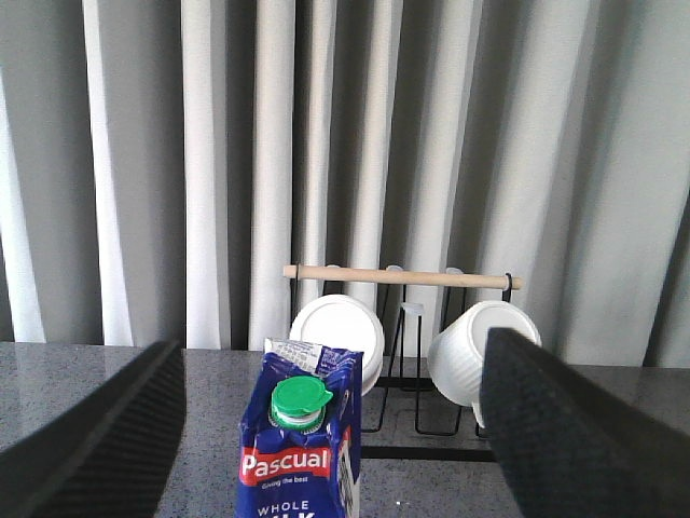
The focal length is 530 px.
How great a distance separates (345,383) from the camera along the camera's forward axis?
0.31 metres

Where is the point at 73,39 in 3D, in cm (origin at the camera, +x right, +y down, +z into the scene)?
(-31.7, -22.8, 62.2)

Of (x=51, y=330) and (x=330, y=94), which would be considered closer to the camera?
(x=330, y=94)

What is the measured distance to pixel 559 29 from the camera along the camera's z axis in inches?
22.75

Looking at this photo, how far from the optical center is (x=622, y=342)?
0.74 meters

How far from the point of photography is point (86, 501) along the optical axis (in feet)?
0.23

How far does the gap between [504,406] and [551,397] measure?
0.060 feet

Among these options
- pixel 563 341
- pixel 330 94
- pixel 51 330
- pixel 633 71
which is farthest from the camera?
pixel 563 341

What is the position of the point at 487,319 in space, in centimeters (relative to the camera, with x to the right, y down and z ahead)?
(13.1, 7.8, 48.8)

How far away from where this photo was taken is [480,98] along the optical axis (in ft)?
2.09

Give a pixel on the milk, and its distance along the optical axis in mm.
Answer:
(303,442), 283 mm

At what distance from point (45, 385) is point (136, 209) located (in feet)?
0.74

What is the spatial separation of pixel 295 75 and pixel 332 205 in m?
0.16

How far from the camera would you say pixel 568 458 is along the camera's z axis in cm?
7.8

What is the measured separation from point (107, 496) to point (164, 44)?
632mm

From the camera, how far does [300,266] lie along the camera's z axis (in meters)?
0.55

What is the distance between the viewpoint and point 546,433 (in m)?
0.09
